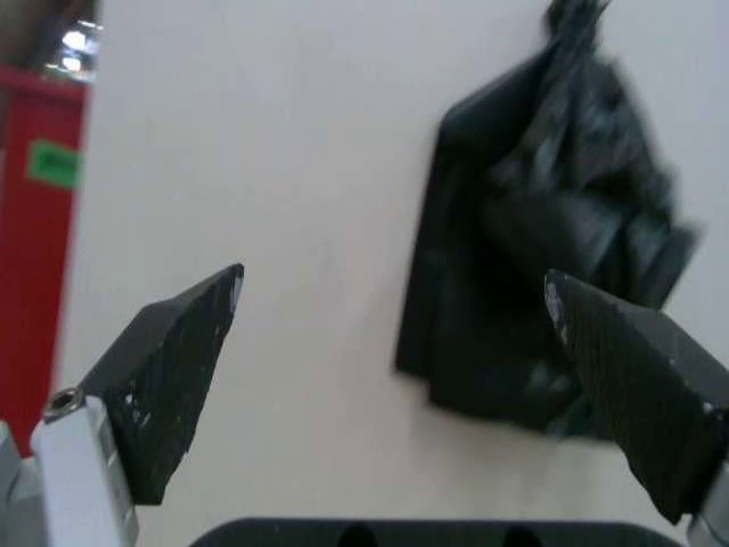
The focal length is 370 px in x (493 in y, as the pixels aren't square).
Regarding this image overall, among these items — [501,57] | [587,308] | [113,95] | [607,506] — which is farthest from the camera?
[607,506]

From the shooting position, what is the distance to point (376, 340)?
474 mm

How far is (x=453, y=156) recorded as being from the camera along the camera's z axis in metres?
0.452

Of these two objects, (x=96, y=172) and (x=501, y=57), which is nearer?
(x=96, y=172)

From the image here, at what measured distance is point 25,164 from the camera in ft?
1.691

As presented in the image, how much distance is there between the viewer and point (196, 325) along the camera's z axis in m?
0.095

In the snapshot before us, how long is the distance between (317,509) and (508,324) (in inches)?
11.99

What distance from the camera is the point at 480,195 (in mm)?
459

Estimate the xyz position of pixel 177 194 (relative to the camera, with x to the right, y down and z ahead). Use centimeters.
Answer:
(-21.4, -6.8, 41.9)

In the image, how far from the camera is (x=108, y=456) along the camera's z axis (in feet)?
0.218

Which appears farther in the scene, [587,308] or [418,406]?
[418,406]

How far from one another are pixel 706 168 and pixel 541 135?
12.11 inches

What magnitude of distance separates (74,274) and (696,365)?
51.4 centimetres

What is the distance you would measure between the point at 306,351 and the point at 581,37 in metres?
0.445

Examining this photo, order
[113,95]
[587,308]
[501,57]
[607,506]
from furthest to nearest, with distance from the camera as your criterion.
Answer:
[607,506], [501,57], [113,95], [587,308]

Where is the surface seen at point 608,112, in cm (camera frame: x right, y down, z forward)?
(29.2, -14.4, 43.9)

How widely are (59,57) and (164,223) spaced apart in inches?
14.86

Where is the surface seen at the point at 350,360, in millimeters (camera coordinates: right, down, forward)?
(-18, 83, 471)

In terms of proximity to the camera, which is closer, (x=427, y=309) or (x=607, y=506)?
(x=427, y=309)

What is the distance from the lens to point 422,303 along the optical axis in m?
0.466

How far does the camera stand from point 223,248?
1.420ft

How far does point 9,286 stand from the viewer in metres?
0.520

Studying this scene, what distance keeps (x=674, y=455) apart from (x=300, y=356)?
412 mm
